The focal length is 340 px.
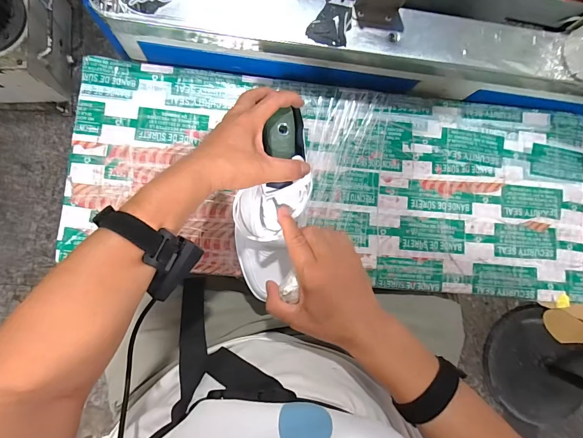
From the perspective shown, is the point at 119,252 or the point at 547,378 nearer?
the point at 119,252

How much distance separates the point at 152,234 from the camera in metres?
0.312

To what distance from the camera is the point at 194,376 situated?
37.0cm

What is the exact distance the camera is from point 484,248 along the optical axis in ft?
1.870

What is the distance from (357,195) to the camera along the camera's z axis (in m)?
0.549

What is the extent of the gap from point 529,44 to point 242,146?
470 mm

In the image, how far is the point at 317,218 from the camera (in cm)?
53.7

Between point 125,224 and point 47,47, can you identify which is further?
point 47,47

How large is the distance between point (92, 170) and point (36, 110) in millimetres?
947

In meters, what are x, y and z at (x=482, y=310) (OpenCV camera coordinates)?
(0.689, 0.327, 1.286)

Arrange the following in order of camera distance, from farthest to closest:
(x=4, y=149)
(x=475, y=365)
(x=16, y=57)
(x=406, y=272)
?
(x=475, y=365), (x=4, y=149), (x=16, y=57), (x=406, y=272)

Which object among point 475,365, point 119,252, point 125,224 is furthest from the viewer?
point 475,365

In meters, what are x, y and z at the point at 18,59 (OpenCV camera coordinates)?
(-0.763, -0.443, 0.888)

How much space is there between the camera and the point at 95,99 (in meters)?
0.500

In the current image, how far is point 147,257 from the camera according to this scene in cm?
30.9

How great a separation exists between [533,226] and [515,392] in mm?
990

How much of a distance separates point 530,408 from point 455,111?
48.55 inches

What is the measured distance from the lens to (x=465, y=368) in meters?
1.282

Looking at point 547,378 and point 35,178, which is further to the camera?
point 547,378

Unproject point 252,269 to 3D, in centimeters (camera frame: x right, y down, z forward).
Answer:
(-5.6, 7.1, 48.0)

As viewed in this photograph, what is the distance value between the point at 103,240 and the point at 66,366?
0.098 m

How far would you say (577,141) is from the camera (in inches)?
23.60

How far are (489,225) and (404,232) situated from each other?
0.466 feet
